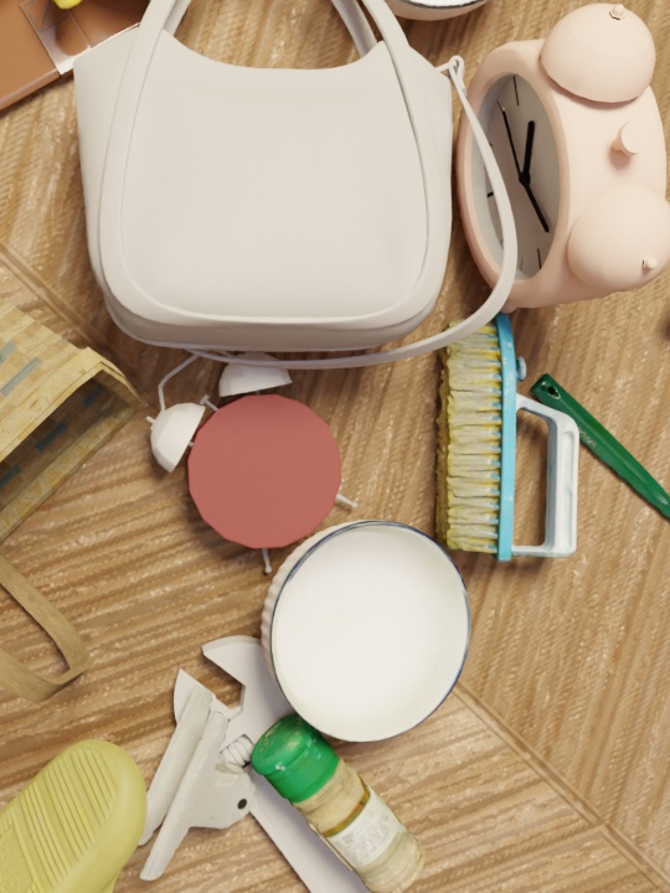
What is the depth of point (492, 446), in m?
0.609
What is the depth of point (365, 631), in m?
0.594
